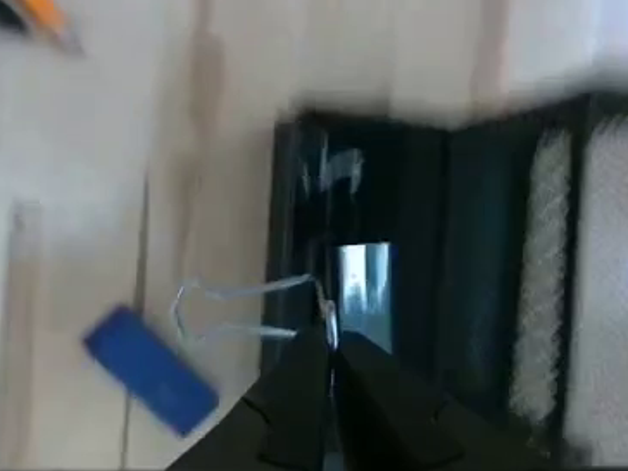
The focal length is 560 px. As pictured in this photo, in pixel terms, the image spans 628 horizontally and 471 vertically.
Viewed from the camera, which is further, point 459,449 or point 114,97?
point 114,97

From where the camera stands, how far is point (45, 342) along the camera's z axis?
0.618 ft

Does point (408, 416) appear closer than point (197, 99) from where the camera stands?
Yes

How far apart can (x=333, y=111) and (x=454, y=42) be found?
2.22 inches

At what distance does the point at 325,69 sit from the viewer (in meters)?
0.210

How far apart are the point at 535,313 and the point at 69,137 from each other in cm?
19.3

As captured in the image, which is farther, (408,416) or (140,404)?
(140,404)

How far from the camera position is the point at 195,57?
19.8 cm

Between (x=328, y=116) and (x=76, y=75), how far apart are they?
0.088m

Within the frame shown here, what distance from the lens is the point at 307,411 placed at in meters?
0.071

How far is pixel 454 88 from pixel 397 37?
3.0cm

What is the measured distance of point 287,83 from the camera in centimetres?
20.7

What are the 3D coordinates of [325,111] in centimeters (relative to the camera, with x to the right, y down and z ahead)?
(0.4, -4.5, 20.9)

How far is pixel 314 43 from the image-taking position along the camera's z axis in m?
0.209

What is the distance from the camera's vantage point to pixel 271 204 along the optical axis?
0.206 metres

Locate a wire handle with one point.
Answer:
(200, 292)

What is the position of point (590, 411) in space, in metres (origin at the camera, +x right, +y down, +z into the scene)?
(0.121, 0.077, 0.247)

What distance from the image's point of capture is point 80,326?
0.627ft
